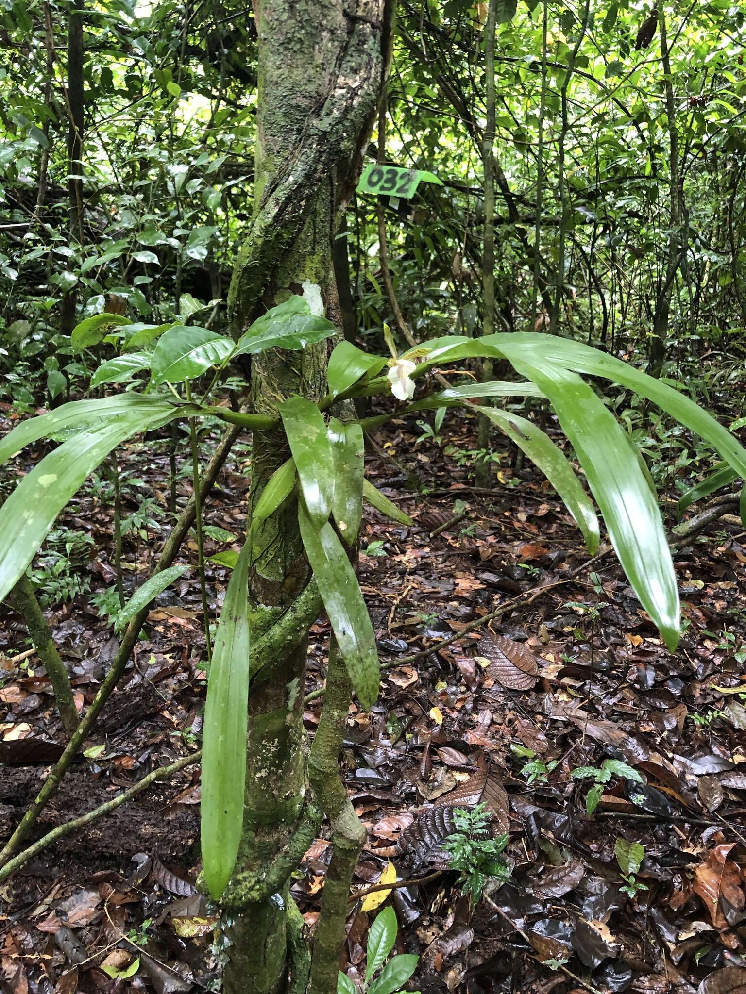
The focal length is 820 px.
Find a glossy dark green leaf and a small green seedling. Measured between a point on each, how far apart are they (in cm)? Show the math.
Glossy dark green leaf: pixel (225, 733), depth ≈ 67.1 cm
Small green seedling: pixel (475, 850), depth ≈ 128.7 cm
Difference across the image ≈ 45.9 cm
Depth difference = 128.7 - 67.1 = 61.6 cm
Total distance = √(difference across the image² + depth difference²) = √(45.9² + 61.6²) = 76.8 cm
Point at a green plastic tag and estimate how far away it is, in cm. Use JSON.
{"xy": [393, 180], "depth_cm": 101.8}
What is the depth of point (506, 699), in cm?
167.3
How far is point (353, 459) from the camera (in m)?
0.744
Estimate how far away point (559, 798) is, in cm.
144.8
